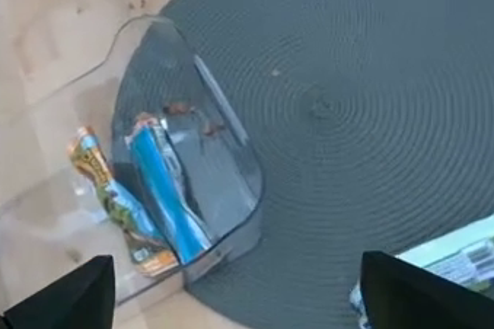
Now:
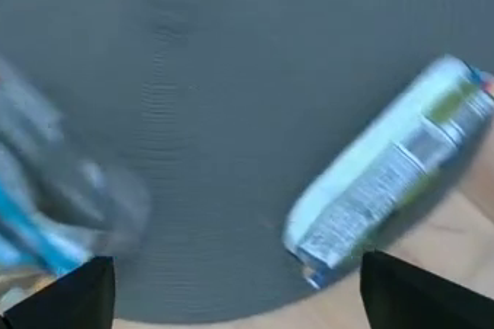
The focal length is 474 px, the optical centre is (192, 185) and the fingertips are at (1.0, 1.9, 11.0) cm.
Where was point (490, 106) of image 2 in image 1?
out of view
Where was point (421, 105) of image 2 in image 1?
[492, 233]
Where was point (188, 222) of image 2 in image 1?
[285, 255]
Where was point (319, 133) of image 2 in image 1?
[408, 228]
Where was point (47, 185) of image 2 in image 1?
[191, 190]
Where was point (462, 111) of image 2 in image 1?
out of view
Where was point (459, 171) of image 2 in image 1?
out of view
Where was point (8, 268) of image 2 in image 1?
[145, 234]
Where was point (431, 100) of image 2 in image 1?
out of view
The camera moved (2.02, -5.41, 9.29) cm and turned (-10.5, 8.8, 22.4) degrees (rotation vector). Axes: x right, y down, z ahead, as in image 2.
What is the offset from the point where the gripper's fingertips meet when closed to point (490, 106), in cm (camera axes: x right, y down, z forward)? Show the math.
Match in image 1: out of view, so can't triangulate
Depth ≈ 22.2 cm
Right of the camera = (x − centre x) × depth / focal length = (490 − 192) × 22.2 / 474 = 14.0 cm
Down from the camera = (y − centre y) × depth / focal length = (106 − 185) × 22.2 / 474 = -3.7 cm
From the fingertips = (right, down, depth) − fingertips = (14.0, -3.7, 22.2) − (1.0, 1.9, 11.0) = (13.0, -5.6, 11.2) cm
Would closing now pinch that exact spot? no
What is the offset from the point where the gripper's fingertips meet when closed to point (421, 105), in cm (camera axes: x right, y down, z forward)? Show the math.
Match in image 1: (492, 233)
Lens distortion: small
Without the rotation = (492, 233) rotated by (10.5, -8.8, -22.4) degrees = (384, 50)
Disparity in y = 50 − 105 = -55 px
Pixels from centre = 50 − 185 = -135 px
Depth = (focal length × move down − pixels from centre × move ahead) / disparity = (474 × (-5.41) − (-135) × 9.29) / (-55) = (-2564.34 − (-1254.15)) / (-55) = -1310.19 / (-55) = 23.8 cm
Right of the camera = (x − centre x) × depth / focal length = (421 − 192) × 23.8 / 474 = 11.5 cm
Down from the camera = (y − centre y) × depth / focal length = (105 − 185) × 23.8 / 474 = -4.0 cm
From the fingertips = (right, down, depth) − fingertips = (11.5, -4.0, 23.8) − (1.0, 1.9, 11.0) = (10.5, -5.9, 12.8) cm
Would closing now pinch that exact spot? no
